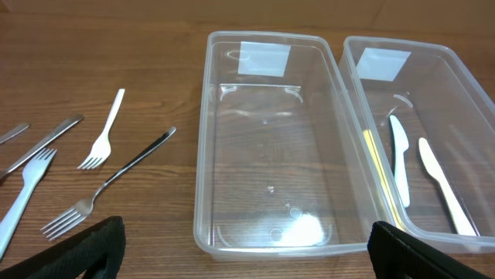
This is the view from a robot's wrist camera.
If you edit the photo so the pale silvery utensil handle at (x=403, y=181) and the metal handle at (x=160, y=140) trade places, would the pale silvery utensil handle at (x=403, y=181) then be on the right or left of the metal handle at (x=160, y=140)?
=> left
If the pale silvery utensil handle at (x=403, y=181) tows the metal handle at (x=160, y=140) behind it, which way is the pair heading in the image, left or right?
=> right
